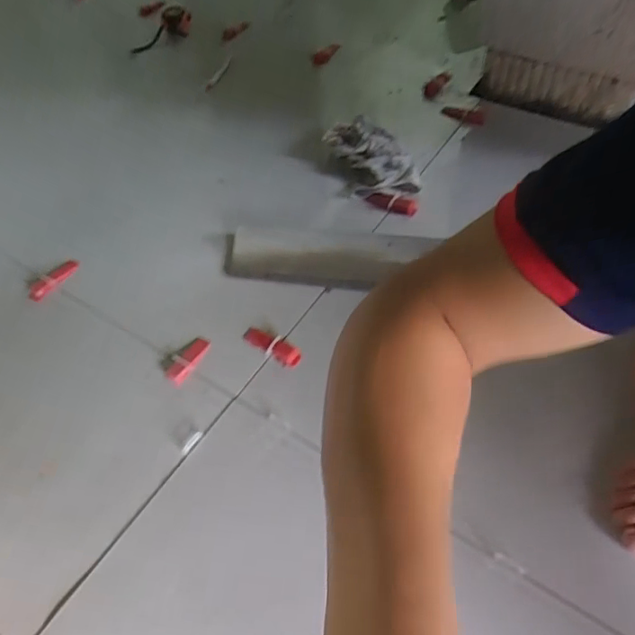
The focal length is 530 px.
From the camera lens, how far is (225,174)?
0.96 m

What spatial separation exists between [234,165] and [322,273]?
33.5 centimetres

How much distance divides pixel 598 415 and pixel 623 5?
61.5 cm

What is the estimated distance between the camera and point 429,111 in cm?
98.9

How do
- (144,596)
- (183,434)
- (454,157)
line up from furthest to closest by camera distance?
(454,157), (183,434), (144,596)

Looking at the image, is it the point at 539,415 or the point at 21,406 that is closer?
the point at 539,415

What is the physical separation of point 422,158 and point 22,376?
696mm

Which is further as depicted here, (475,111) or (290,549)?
(475,111)

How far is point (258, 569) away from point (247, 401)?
19.3cm

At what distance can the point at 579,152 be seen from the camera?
0.28 metres

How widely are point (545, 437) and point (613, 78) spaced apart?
644 millimetres

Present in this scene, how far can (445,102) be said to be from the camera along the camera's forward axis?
999 mm

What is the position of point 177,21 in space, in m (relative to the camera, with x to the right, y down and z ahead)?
(-0.305, -0.646, 1.150)

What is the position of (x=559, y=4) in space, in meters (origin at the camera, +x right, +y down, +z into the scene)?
(0.373, -0.481, 0.813)

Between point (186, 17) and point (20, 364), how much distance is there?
0.85 m

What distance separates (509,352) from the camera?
0.970 ft

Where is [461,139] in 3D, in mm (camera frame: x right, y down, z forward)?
(260, -320, 952)

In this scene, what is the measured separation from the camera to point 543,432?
0.58 m

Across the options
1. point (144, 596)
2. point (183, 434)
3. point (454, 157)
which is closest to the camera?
point (144, 596)

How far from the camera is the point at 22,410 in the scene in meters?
0.69

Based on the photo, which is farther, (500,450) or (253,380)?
(253,380)

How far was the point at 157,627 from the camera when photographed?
0.53 meters

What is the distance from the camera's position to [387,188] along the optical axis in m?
0.86
